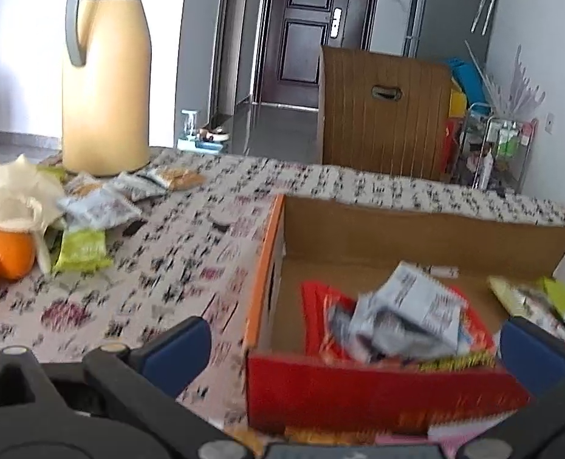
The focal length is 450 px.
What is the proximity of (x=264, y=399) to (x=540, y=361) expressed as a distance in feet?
0.56

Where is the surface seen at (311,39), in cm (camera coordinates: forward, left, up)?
(448.5, -26.5, 199.6)

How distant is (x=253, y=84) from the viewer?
15.344 feet

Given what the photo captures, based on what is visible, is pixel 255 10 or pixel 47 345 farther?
pixel 255 10

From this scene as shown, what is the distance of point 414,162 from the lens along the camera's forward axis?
125.8 cm

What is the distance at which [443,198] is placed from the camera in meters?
0.66

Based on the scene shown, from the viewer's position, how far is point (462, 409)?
0.24 metres

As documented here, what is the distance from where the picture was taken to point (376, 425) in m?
0.25

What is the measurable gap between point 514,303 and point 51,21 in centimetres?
322.3

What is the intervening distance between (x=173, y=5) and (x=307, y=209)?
8.296 ft

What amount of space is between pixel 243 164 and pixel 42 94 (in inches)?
110.87

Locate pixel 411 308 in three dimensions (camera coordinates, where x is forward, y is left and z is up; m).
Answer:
(0.278, -0.081, -0.051)

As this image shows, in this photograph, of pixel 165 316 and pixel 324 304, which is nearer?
pixel 324 304

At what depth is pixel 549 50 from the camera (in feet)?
5.82

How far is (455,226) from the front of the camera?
16.90 inches

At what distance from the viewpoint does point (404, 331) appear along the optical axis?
0.27 m
